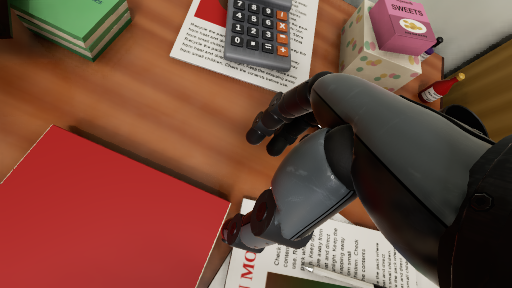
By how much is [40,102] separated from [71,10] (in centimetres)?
11.7

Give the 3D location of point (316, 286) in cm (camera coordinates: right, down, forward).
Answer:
(7.3, 17.2, 29.0)

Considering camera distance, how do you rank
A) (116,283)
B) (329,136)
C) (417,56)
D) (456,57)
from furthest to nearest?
(456,57) > (417,56) > (116,283) > (329,136)

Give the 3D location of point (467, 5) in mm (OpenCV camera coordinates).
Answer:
(410, -269, 465)

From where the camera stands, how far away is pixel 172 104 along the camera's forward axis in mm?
331

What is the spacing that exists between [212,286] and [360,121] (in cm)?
26.1

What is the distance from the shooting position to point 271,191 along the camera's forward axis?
11.2cm

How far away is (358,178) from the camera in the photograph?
2.87 inches

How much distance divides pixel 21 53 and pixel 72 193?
20.7 cm

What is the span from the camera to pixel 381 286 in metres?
0.304

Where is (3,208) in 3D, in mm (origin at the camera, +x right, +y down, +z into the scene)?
(-231, 59, 219)

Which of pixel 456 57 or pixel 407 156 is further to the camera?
pixel 456 57

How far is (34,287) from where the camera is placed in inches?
8.14

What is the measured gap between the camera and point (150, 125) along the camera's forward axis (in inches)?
12.31

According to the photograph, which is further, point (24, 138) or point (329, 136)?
point (24, 138)

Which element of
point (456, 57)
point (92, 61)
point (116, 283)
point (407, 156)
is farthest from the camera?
point (456, 57)

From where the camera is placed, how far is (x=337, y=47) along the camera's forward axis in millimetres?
459

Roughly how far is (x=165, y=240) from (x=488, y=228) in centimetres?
25.7

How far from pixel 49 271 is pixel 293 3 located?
523 mm

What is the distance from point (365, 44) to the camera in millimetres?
375

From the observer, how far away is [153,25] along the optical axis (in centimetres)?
36.5

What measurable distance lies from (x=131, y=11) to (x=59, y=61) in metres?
0.127

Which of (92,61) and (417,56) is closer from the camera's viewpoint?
(92,61)
